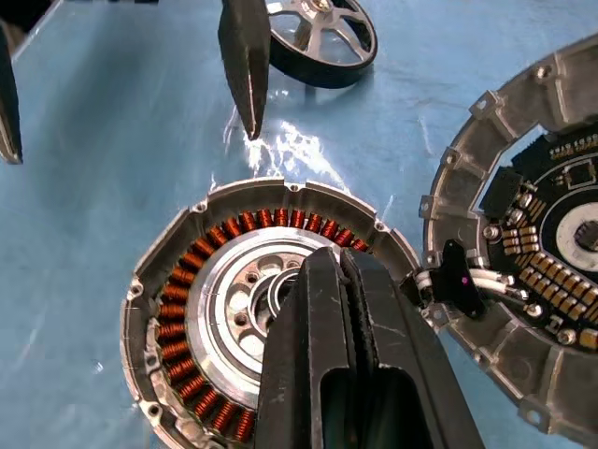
Query: Which lies at the greater depth: the spot at pixel (286,373) or the spot at pixel (431,288)?
Result: spot at pixel (431,288)
Query: How far away does the spot at pixel (162,148) sit from the point where this was shot, in millimetres? Digits only.
Result: 176
Query: How far from the camera would you say the spot at pixel (20,412) is, in millimetres? Digits only.
Result: 116
Query: As seen in the photo, which lies farther from the camera: the spot at pixel (565,156) or the spot at pixel (168,171)?
Result: spot at pixel (168,171)
Query: I need the actual distance from the spot at pixel (286,373) to the spot at pixel (20,412), not the on-screen one. Answer in millimetres. Digits only.
Result: 109
